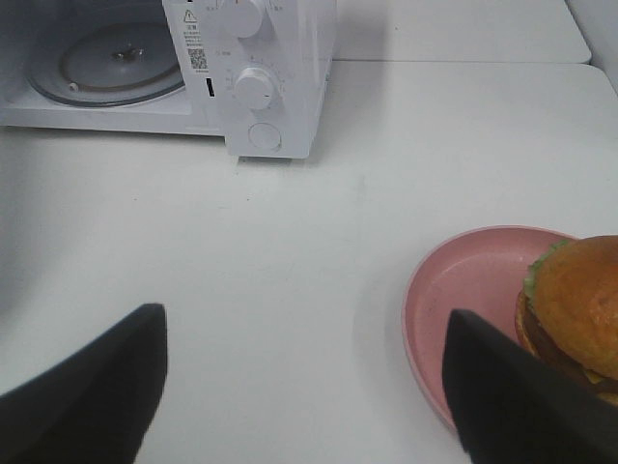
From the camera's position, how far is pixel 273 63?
447 millimetres

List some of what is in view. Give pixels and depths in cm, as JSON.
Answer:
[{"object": "burger", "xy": [578, 301], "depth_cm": 29.8}, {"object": "round pink plate", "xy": [463, 301], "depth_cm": 40.3}]

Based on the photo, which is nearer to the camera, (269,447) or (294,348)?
(269,447)

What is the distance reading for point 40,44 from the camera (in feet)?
2.14

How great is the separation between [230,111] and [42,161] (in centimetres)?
25.0

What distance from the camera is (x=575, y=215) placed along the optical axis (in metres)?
0.47

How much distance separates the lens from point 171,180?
0.54 metres

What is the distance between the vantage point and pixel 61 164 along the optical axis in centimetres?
56.5

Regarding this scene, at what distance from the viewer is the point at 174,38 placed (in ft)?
1.45

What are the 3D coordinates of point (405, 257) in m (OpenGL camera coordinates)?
(0.088, -0.040, -0.446)

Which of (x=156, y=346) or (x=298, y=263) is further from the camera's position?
(x=298, y=263)

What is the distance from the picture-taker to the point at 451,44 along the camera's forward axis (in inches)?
27.57

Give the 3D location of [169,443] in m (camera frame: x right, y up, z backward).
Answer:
(-0.100, -0.163, -0.347)

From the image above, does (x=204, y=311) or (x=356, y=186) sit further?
(x=356, y=186)

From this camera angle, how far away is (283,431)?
34.8 centimetres

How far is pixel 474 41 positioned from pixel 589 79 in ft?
0.54

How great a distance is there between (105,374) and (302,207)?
1.366ft

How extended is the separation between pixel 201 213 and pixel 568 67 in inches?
20.17
